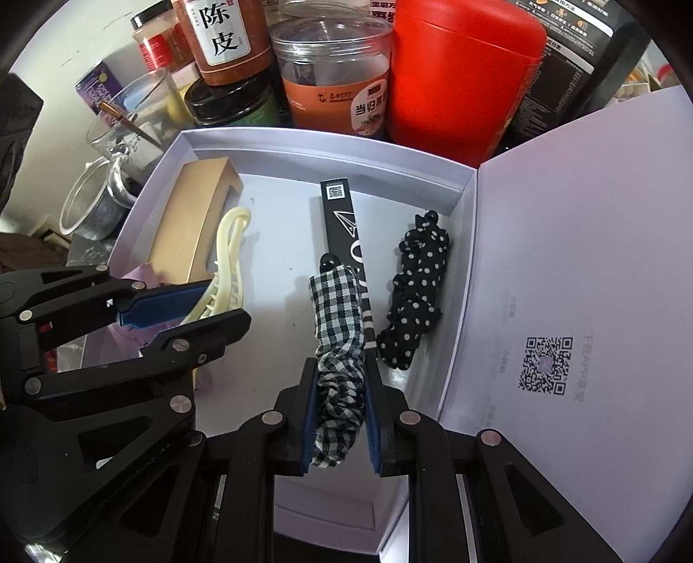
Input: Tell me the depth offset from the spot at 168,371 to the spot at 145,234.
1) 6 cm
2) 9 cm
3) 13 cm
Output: 2
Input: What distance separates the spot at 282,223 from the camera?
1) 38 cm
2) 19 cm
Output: 2
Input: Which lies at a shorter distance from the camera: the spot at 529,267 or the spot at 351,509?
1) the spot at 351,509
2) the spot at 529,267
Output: 2
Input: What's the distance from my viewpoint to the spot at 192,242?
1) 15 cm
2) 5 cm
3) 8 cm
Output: 1
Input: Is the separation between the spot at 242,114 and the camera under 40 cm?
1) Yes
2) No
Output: 1
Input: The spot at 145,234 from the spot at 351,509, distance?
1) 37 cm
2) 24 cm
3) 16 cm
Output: 2
